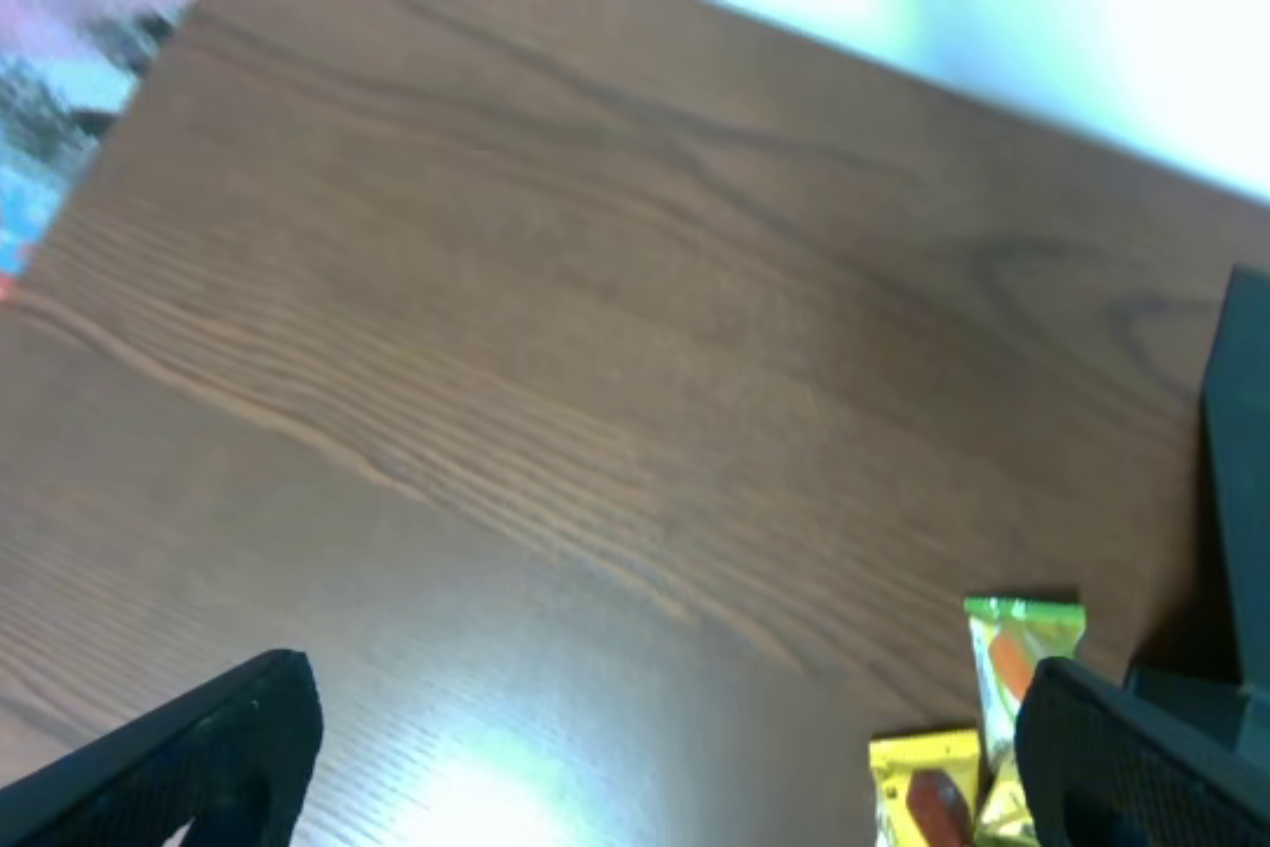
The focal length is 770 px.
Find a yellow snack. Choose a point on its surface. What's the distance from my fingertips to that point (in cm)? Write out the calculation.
Where the fingertips would meet: pixel (654, 694), depth ≈ 9.5 cm
Yellow snack: pixel (925, 765), depth ≈ 37.7 cm
Forward = object depth − fingertip depth = 37.7 − 9.5 = 28.2 cm
Right of the fingertips ≈ 13.2 cm
Down from the fingertips ≈ 13.6 cm
Straight-line distance = √(forward² + right² + down²) = √(28.2² + 13.2² + 13.6²) = 34.0 cm
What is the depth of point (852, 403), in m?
0.43
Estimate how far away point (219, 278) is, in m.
0.45
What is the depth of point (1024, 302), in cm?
43.6
